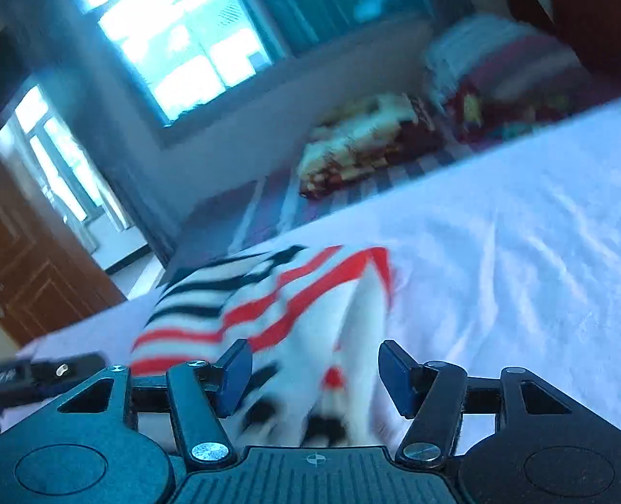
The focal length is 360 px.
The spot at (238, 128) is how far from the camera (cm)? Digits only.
172.1
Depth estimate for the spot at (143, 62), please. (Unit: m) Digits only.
1.634
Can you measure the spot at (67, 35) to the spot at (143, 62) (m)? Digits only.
0.502
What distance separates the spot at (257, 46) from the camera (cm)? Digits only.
160.5
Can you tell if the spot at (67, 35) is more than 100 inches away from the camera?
no
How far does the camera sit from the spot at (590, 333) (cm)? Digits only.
15.8
